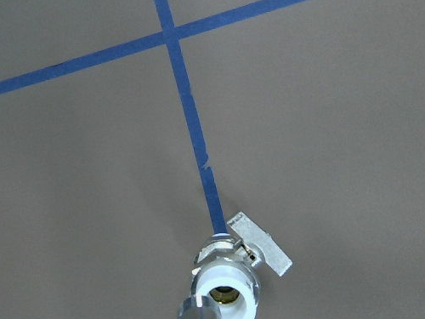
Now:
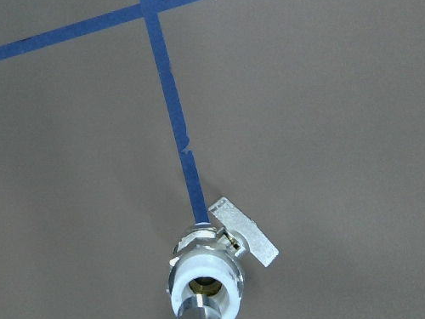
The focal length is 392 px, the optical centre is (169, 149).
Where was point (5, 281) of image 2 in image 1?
[39, 286]
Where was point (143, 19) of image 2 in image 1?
[165, 45]
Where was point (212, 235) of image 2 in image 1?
[230, 246]
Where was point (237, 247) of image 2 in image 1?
[253, 258]
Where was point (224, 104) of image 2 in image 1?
[241, 123]
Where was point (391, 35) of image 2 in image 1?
[398, 59]
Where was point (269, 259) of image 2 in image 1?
[283, 269]
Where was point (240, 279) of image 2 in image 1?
[256, 288]
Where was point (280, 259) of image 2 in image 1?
[293, 269]
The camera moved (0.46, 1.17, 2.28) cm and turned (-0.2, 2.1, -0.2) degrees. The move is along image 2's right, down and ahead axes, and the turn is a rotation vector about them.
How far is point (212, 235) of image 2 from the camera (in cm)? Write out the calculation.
Same point in image 1: (230, 246)
Lens distortion: small
Corrected for the turn = (230, 246) rotated by (0.2, -2.1, 0.2) degrees = (215, 244)
Disparity in y = 244 − 235 = 9 px, too small to triangulate
Depth ≈ 24.7 cm
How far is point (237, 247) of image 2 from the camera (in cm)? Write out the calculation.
Same point in image 1: (253, 258)
Lens distortion: small
Corrected for the turn = (253, 258) rotated by (0.2, -2.1, 0.2) degrees = (238, 256)
Disparity in y = 256 − 247 = 9 px, too small to triangulate
Depth ≈ 22.9 cm
